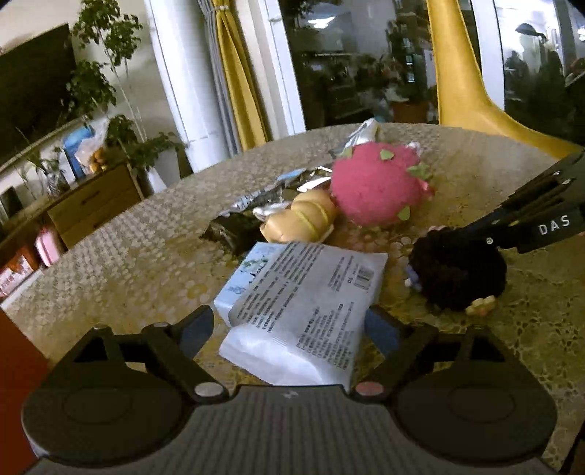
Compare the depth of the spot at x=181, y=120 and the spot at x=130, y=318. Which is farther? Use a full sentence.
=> Of the spot at x=181, y=120 and the spot at x=130, y=318, the more remote from the camera is the spot at x=181, y=120.
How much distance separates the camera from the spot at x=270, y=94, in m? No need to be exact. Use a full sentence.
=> Seen from the camera, the spot at x=270, y=94 lies at a depth of 1.39 metres.
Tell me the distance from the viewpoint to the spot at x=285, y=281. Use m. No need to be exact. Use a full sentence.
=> From the look of it, the spot at x=285, y=281 is 0.17 metres from the camera.
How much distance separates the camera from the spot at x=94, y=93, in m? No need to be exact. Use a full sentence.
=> From the viewpoint of this photo, the spot at x=94, y=93 is 1.00 metres away.
